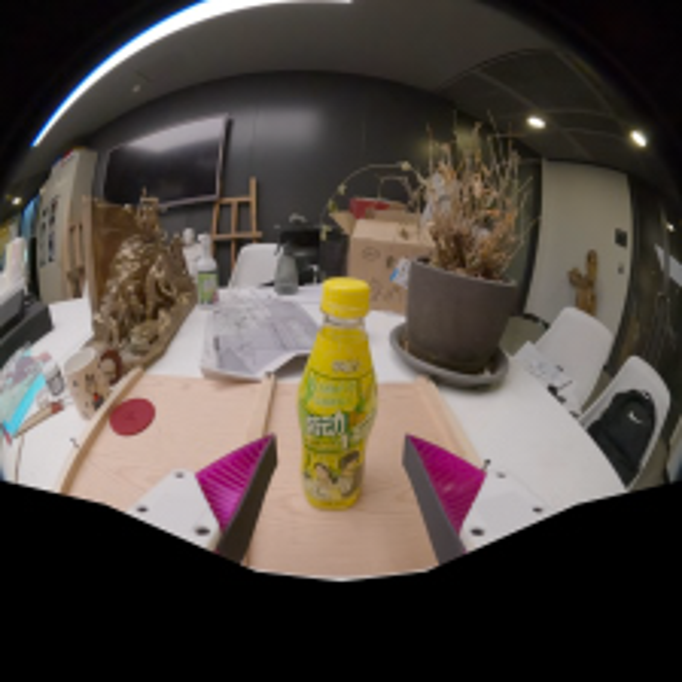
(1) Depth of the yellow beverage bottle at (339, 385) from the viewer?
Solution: 17.6 cm
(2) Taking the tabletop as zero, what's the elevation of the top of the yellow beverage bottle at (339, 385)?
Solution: 21.9 cm
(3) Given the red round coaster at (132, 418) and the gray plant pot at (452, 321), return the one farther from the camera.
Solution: the gray plant pot
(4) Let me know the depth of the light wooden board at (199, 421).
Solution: 33.4 cm
